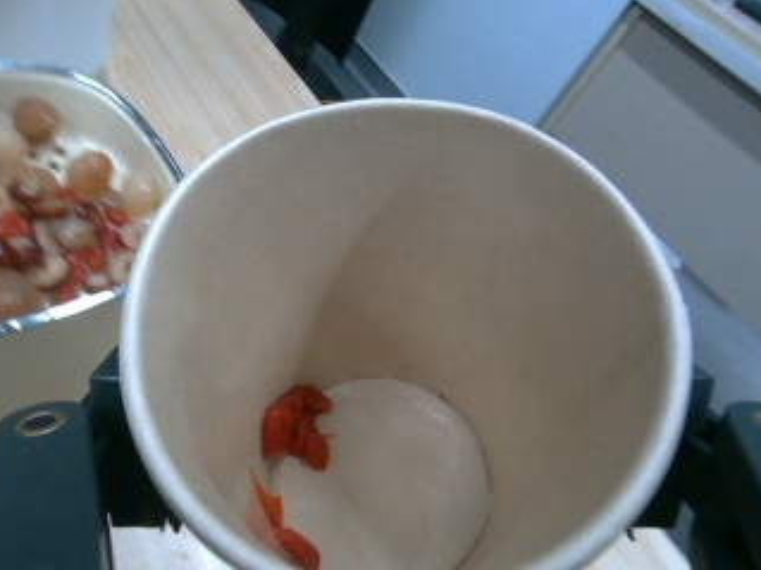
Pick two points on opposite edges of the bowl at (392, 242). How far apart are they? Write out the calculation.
Actual span: about 7.4 cm
Opposite edges: (122, 333), (688, 333)
Span in pixels = 688 - 122 = 566 px
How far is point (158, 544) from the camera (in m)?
0.255
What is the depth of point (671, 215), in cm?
122.5
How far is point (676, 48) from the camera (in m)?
1.137
